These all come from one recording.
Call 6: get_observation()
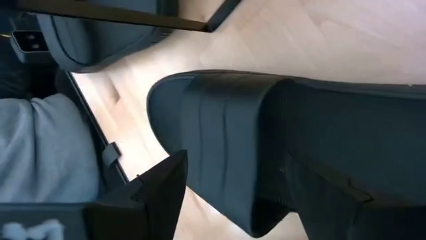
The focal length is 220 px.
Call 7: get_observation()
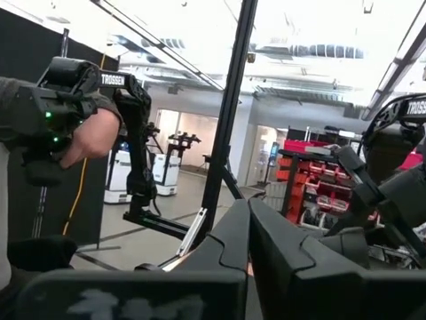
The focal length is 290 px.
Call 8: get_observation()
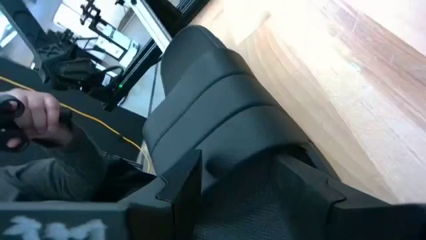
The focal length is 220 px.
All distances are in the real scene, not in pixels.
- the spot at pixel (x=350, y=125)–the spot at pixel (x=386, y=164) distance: 0.025 meters
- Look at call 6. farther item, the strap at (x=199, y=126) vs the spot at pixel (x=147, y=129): the spot at pixel (x=147, y=129)
